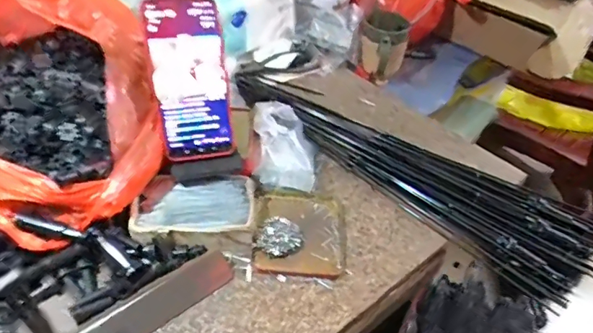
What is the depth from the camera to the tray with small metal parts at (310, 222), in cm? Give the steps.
Opposite edges: (253, 237), (346, 237)
Actual size across the line of sight ≈ 10.6 cm
Apparent size = 346 - 253 = 93 px
Focal length ≈ 480 px
Distance = focal length * actual size / apparent size = 480 * 10.6 / 93 = 54.7 cm
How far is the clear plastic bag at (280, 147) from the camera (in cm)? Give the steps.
Opposite edges: (280, 102), (280, 189)
Actual size across the line of sight ≈ 11.0 cm
Apparent size = 189 - 102 = 87 px
Distance = focal length * actual size / apparent size = 480 * 11.0 / 87 = 60.7 cm
